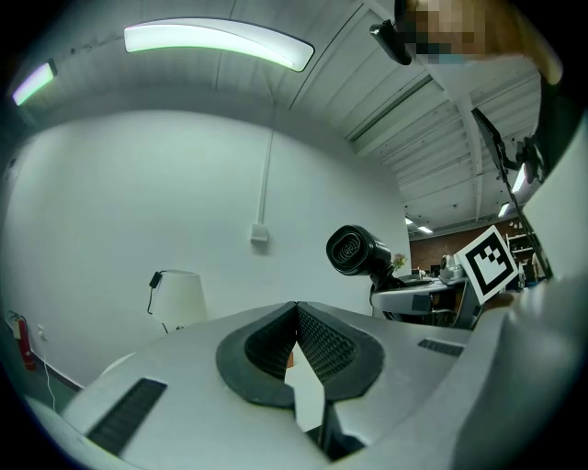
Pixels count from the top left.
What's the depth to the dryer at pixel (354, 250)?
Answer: I'd say 17.5 centimeters.
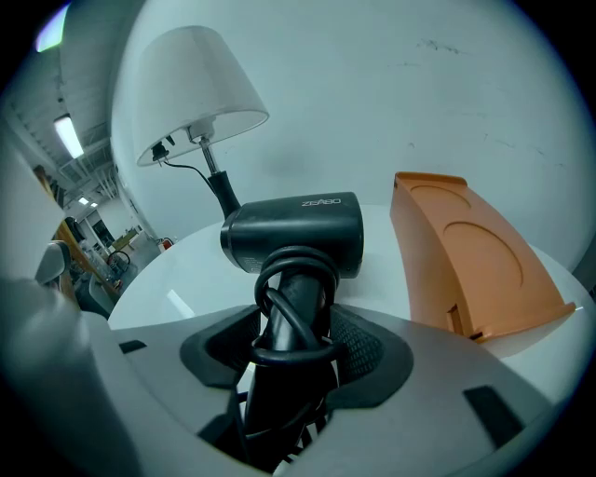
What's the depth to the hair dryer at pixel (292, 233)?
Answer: I'd say 10.3 centimeters.
